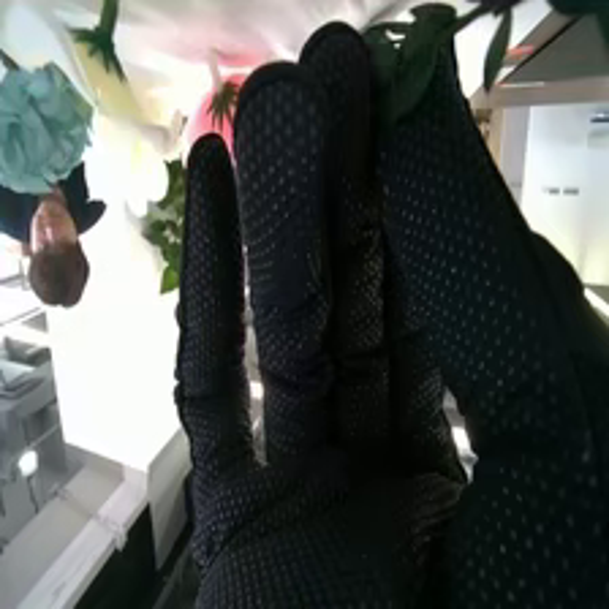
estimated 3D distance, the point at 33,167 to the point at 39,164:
0.2 centimetres
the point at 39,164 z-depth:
11.9 centimetres
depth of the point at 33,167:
11.8 centimetres
